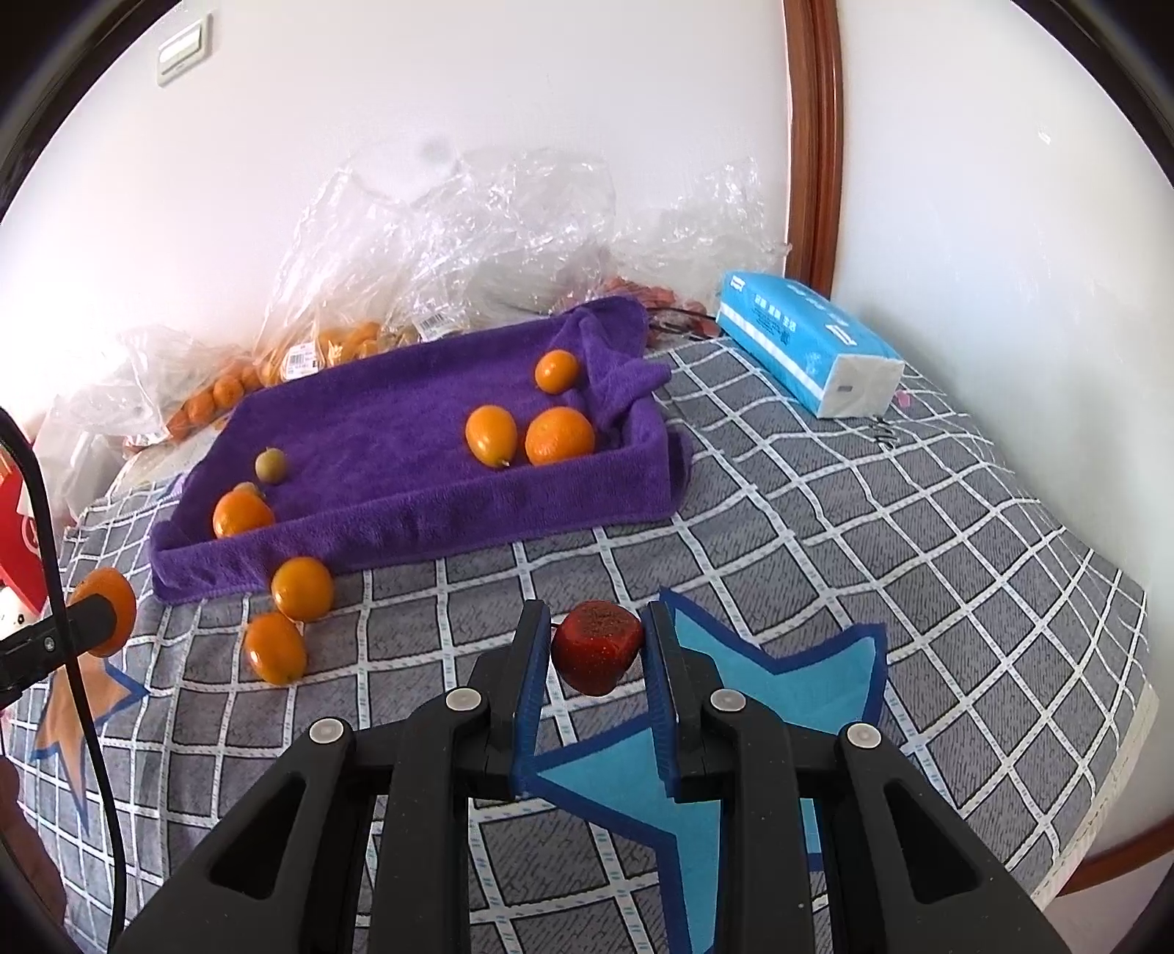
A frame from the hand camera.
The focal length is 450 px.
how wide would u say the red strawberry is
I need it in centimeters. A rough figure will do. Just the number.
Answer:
2
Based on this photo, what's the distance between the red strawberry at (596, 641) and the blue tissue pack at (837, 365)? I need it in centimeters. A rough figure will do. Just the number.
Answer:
25
